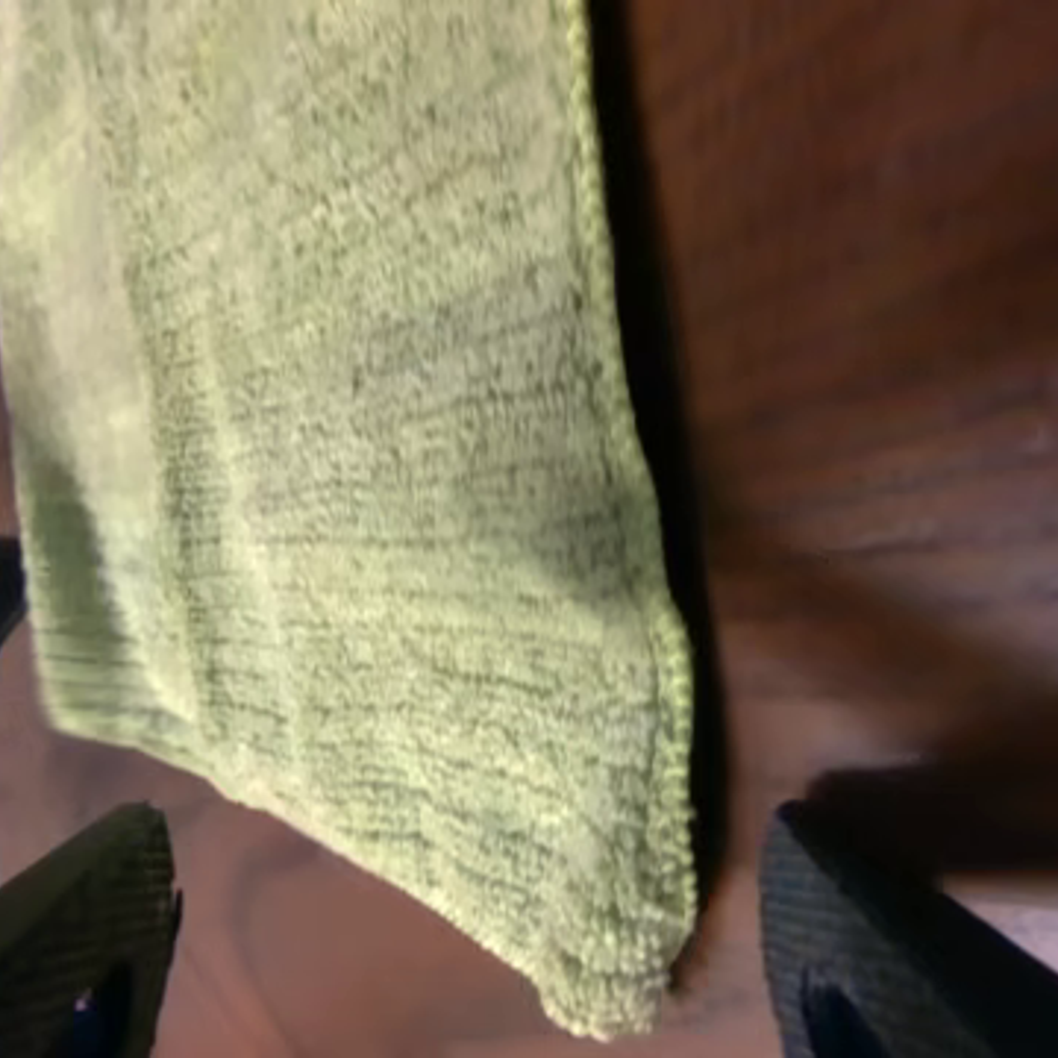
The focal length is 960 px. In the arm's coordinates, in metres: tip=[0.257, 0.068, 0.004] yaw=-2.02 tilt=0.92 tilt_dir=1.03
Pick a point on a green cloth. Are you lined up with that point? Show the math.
Green cloth: pixel (351, 615)
Spot straight below the gripper: (601, 803)
Offset right in the picture: about -0.059 m
Offset up in the picture: about -0.001 m
Picture right, in the arm's axes = (cos(yaw), sin(yaw)) = (cos(-2.02), sin(-2.02)) = (-0.434, -0.901)
Picture up, in the arm's axes = (-sin(yaw), cos(yaw)) = (0.901, -0.434)
Move = offset right * picture right + offset up * picture up = -0.059 * (-0.434, -0.901) + (-0.001) * (0.901, -0.434) = (0.025, 0.054) m
New position = tip + move = (0.257, 0.068) + (0.025, 0.054) = (0.282, 0.122) m
Length of the move = sqrt(0.025^2 + 0.054^2) = 0.060 m
Lined up (within 0.02 m)? 0.060 >= 0.02, so no
